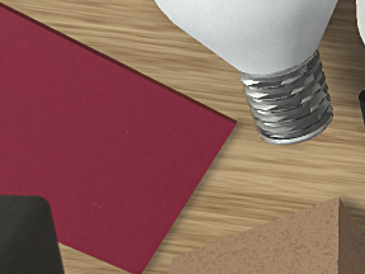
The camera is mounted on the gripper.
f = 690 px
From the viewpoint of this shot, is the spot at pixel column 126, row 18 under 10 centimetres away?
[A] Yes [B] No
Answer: B
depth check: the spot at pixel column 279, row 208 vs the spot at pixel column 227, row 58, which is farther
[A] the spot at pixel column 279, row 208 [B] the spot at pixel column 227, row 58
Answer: A
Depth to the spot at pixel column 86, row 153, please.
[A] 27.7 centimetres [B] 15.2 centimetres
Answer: A
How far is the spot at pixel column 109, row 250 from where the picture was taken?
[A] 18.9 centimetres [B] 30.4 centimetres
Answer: B
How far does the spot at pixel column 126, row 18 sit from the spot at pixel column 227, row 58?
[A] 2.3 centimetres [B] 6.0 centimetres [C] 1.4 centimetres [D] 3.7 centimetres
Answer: B
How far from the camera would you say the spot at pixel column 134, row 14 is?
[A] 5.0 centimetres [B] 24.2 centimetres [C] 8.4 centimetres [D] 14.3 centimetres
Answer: B
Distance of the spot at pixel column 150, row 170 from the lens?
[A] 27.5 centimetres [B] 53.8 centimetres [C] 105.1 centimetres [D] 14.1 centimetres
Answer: A
